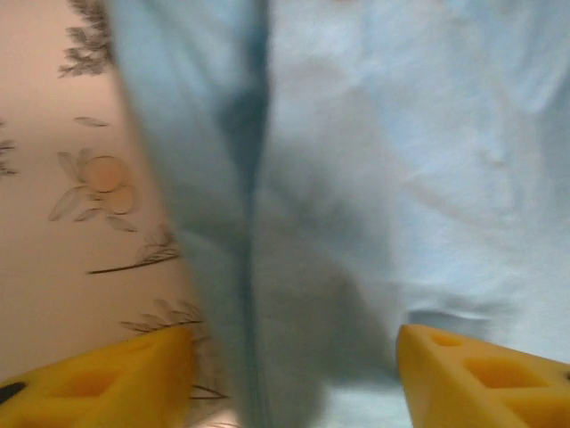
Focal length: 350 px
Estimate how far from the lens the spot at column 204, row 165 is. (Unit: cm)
9.9 centimeters.
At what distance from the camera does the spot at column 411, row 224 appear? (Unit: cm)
12.9 centimeters.
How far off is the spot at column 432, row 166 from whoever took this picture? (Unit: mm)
135 millimeters.
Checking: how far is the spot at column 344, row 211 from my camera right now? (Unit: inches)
4.5 inches.
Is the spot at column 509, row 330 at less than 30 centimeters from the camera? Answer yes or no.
Yes.
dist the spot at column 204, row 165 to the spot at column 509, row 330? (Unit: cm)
13.5 centimeters.
